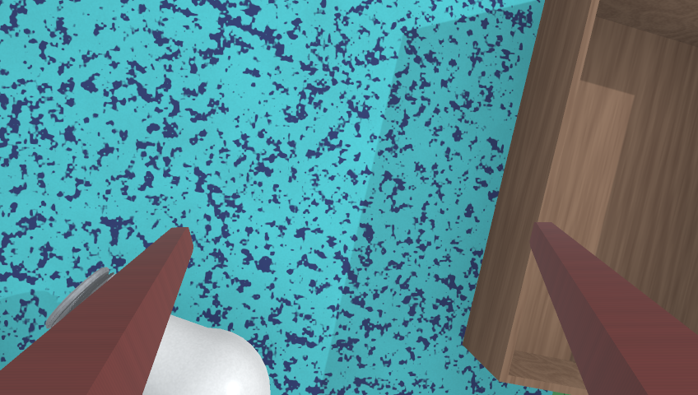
Operator: In order to align with the bulb, should the arm translate left or right?
Robot: Left.
Operator: Does the tray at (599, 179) appear on the left or right relative to the tool tip?
Robot: Right.
Operator: Give me the side offset to the point at (213, 92), measured from the fingertips. Say it as you would aloud.
Robot: Five centimetres left.
Operator: How far away from the fingertips is the point at (644, 95)? Say it as you would aloud.
Robot: Sixteen centimetres.
Operator: Given the gripper's current pointing direction, how far ahead of the fingertips is the tray? Say it as you would aloud.
Robot: Nine centimetres.
Operator: Current distance from fingertips to the point at (335, 213)? Say it as you would aloud.
Robot: Nine centimetres.
Operator: Suppose you drive the end effector forward by 3 centimetres. Would you still come up short of the bulb?
Robot: Nope.
